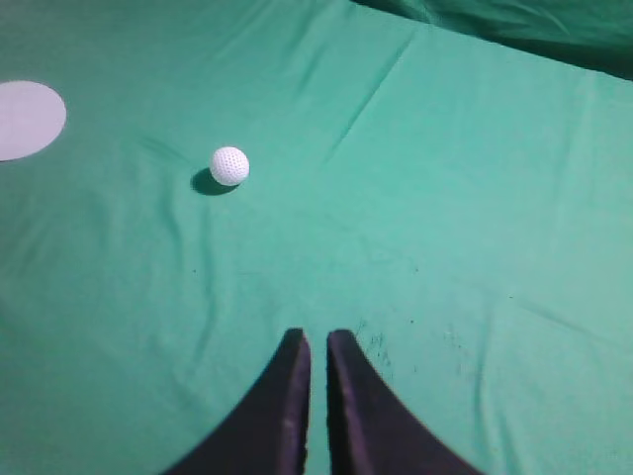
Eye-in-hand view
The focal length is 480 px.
<question>Give the depth of the surface at (294, 405) relative to the camera. Spell it out.</question>
<answer>Three inches</answer>
<question>Quick one: depth of the surface at (300, 182)? Spell it out.</question>
<answer>Twenty-one inches</answer>
<question>Determine whether the pale white plate at (25, 118) or the surface at (493, 439) is closer to the camera.</question>
<answer>The surface at (493, 439)</answer>
<question>Depth estimate for the surface at (580, 185), please. Spell it out.</question>
<answer>Twenty inches</answer>
<question>how far away is the surface at (36, 384) from the camera in this shot
Spell it out.</question>
<answer>Sixteen inches</answer>
